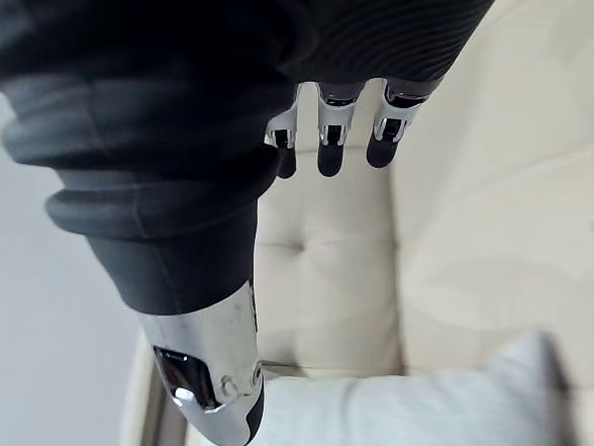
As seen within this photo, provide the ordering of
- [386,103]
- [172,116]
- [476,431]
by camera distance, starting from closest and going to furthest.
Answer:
1. [172,116]
2. [386,103]
3. [476,431]

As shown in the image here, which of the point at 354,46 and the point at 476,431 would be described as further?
the point at 476,431

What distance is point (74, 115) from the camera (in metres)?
0.044

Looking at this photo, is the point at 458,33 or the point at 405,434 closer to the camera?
the point at 458,33

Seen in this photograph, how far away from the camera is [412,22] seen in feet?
0.221

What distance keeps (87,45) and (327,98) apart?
117 mm

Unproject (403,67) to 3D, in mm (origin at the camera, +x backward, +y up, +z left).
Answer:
(-83, 41, -28)

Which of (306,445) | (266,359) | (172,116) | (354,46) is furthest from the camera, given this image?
(266,359)

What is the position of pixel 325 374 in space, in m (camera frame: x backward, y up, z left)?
(-0.473, -0.239, -0.045)

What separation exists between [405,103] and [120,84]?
129mm

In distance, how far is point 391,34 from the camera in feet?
0.229

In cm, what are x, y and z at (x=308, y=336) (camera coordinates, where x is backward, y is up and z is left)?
(-49.6, -18.7, -1.9)

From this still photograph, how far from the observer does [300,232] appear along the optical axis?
579 mm

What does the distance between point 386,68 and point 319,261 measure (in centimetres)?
47.9

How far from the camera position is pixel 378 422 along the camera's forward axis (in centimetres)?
31.1

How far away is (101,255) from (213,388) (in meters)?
0.037

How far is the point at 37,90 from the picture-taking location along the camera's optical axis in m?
0.042

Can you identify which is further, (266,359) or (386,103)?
(266,359)

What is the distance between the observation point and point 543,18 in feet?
0.797

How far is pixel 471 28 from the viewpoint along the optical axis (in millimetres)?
74

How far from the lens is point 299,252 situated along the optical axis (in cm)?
56.2

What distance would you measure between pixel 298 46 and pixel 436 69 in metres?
0.049

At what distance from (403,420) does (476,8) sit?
1.107 feet
